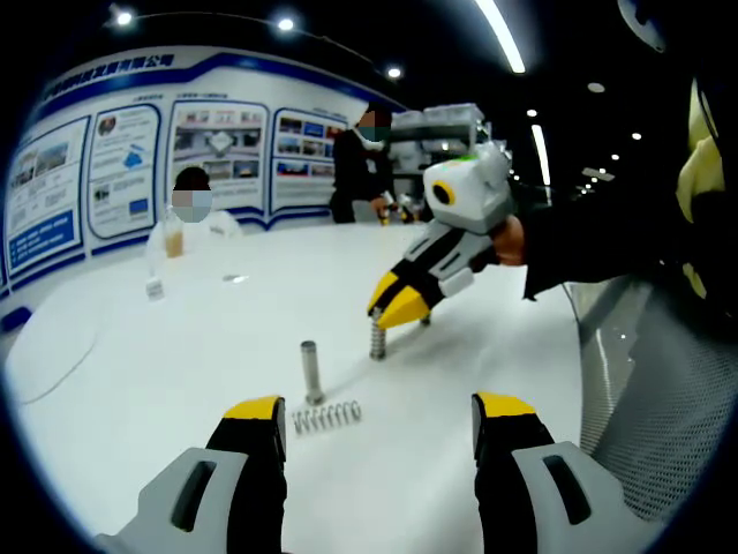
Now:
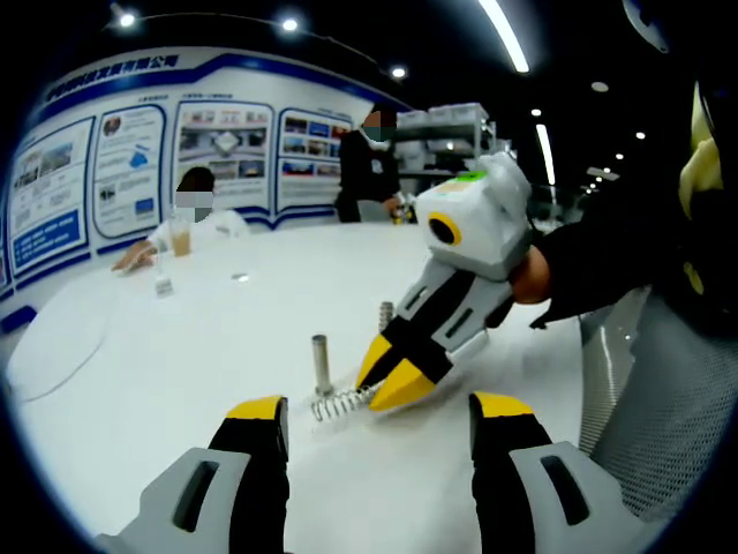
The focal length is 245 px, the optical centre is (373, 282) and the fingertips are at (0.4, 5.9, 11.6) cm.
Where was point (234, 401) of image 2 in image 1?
[232, 401]
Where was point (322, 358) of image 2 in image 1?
[311, 365]
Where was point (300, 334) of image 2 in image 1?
[291, 338]
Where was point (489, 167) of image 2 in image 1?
[478, 152]
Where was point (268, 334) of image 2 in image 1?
[259, 338]
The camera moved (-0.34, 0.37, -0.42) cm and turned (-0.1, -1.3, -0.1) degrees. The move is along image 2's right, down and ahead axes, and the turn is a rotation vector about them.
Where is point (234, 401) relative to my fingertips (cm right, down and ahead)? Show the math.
Match in image 1: (232, 401)
Lens distortion: too large to triangulate
Depth: about 17.0 cm
Right of the camera: about -12.1 cm
Down from the camera: about 10.3 cm
From the fingertips = (right, down, depth) - fingertips = (-12.1, 10.3, 17.0) - (0.4, 5.9, 11.6) = (-12.5, 4.4, 5.4) cm
If I closed now, would that point be between the fingertips? no
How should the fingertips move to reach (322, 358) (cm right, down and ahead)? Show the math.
Match in image 1: (311, 365)
Lens distortion: small
Corrected for the turn = (311, 365) rotated by (0.1, 1.3, 0.1) degrees = (317, 364)
Shift in y = 364 - 358 = 6 px, too small to triangulate
Depth: about 17.9 cm
Right of the camera: about -4.0 cm
Down from the camera: about 5.8 cm
From the fingertips = (right, down, depth) - fingertips = (-4.0, 5.8, 17.9) - (0.4, 5.9, 11.6) = (-4.4, -0.1, 6.3) cm
If I closed now, would that point be between the fingertips? no
